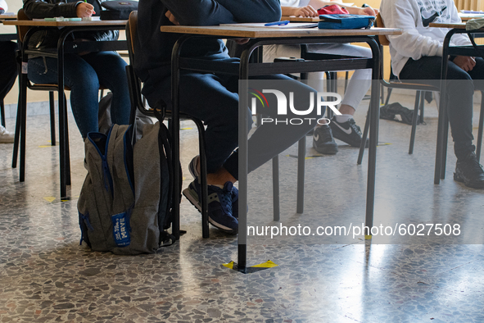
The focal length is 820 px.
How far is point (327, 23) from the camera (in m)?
2.661
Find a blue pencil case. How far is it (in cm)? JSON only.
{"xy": [345, 21], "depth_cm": 266.2}
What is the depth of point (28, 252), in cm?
279.5
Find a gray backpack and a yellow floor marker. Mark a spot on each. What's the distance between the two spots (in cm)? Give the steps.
Gray backpack: at (128, 191), depth ≈ 277.0 cm
Yellow floor marker: at (251, 268), depth ≈ 266.9 cm
Offset across the image ≈ 48.7 cm
Depth offset = 277.0 - 266.9 = 10.1 cm
Total distance = √(offset across the image² + depth offset²) = √(48.7² + 10.1²) = 49.7 cm
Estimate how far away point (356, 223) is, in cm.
301.3
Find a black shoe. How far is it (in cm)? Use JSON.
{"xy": [347, 132], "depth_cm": 425.9}
